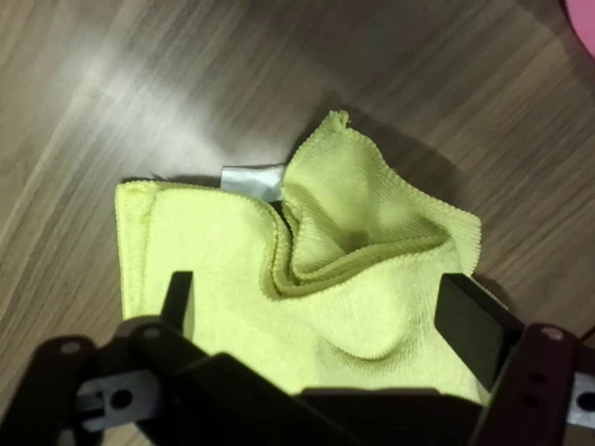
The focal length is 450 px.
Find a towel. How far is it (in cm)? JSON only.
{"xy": [316, 280], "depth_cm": 21.2}
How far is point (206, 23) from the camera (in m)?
0.21
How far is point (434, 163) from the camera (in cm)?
22.7
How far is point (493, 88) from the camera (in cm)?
21.1
